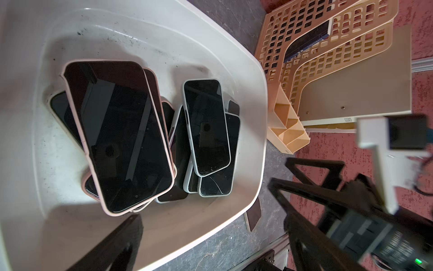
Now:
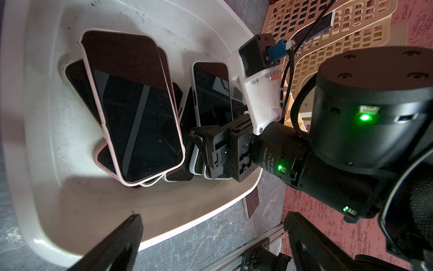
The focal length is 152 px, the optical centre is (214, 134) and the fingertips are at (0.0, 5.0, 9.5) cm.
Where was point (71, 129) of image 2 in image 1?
[58, 158]
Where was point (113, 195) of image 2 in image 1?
[102, 221]
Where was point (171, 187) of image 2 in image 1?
[164, 207]
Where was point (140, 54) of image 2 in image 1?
[125, 81]
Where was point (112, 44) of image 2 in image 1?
[96, 73]
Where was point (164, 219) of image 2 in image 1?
[156, 244]
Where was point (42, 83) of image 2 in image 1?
[27, 117]
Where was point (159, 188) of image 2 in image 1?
[151, 210]
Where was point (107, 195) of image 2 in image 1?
[96, 221]
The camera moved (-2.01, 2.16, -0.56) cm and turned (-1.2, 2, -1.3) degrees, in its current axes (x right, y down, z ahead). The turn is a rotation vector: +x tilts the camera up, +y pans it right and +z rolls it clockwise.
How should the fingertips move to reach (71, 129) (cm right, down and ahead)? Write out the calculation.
Same point in image 1: (58, 158)
Lens distortion: small
Corrected for the turn = (58, 158) rotated by (1.2, -2, 1.3) degrees = (47, 152)
Parallax in x = 47 - 71 = -24 px
Pixels from centre = 47 - 214 = -167 px
Depth = (focal length × move right - pixels from centre × move ahead) / parallax = (152 × (-2.01) - (-167) × (-0.56)) / (-24) = (-305.52 - 93.52) / (-24) = -399.04 / (-24) = 16.6 cm
Right of the camera ≈ -15.8 cm
Down from the camera ≈ -0.5 cm
Offset = (right, down, depth) - fingertips = (-15.8, -0.5, 16.6) - (0.0, 5.0, 9.5) = (-15.8, -5.5, 7.1) cm
If I closed now, would that point be between the fingertips? no
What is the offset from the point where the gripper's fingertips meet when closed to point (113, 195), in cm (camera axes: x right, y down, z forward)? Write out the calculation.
Same point in image 1: (102, 221)
Lens distortion: small
Corrected for the turn = (102, 221) rotated by (1.2, -2, 1.3) degrees = (93, 216)
Parallax in y = 216 - 195 = 21 px
Pixels from centre = 216 - 134 = 82 px
Depth = (focal length × move down - pixels from centre × move ahead) / parallax = (152 × 2.16 - 82 × (-0.56)) / 21 = (328.32 - (-45.92)) / 21 = 374.24 / 21 = 17.8 cm
Right of the camera ≈ -12.0 cm
Down from the camera ≈ 6.8 cm
Offset = (right, down, depth) - fingertips = (-12.0, 6.8, 17.8) - (0.0, 5.0, 9.5) = (-12.0, 1.8, 8.3) cm
If I closed now, would that point be between the fingertips? no
